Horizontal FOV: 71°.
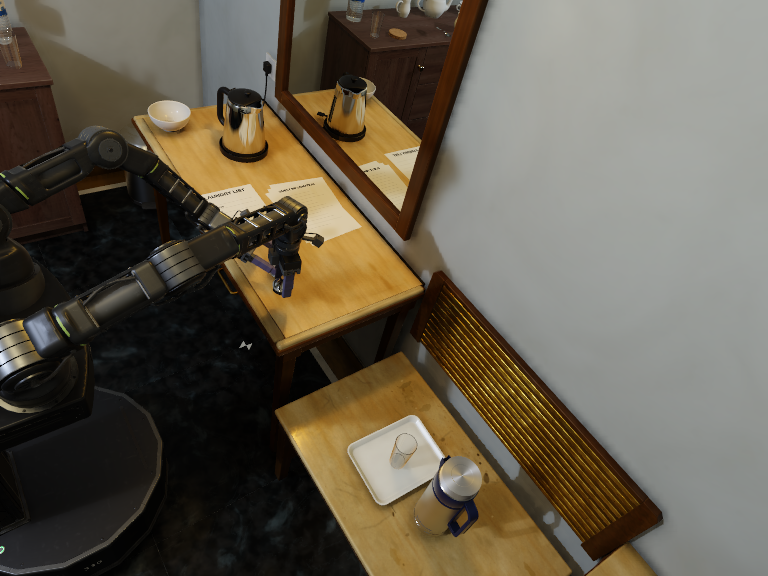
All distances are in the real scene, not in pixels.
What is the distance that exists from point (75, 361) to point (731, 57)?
1.355 meters

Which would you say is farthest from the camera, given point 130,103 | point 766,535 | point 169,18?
point 130,103

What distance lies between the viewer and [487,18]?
1.233 metres

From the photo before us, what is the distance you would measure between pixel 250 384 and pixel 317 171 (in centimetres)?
92.1

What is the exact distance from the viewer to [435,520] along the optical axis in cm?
142.2

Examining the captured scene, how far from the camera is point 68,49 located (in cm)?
238.9

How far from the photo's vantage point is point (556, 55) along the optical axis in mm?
1120

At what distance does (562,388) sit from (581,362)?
0.115 m

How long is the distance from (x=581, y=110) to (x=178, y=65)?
2305mm

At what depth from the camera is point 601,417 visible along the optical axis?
4.352ft

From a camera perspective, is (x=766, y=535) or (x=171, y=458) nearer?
(x=766, y=535)

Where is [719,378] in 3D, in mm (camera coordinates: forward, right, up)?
(1051, 661, -178)

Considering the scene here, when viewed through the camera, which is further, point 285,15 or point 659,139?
point 285,15

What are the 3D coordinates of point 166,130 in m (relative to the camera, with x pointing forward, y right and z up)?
(2.006, -0.818, 0.592)

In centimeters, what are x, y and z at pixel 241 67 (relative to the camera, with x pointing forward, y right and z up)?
(240.2, -64.2, 99.3)

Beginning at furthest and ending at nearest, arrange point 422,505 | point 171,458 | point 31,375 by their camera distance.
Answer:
1. point 171,458
2. point 422,505
3. point 31,375

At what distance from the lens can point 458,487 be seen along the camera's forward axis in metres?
1.305

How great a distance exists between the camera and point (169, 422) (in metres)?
2.051

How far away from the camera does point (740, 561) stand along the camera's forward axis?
3.732ft

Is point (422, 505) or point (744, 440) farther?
point (422, 505)

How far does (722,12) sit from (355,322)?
3.682 feet

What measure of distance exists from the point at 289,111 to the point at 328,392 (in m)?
1.114

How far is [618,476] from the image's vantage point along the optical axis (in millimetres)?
1310
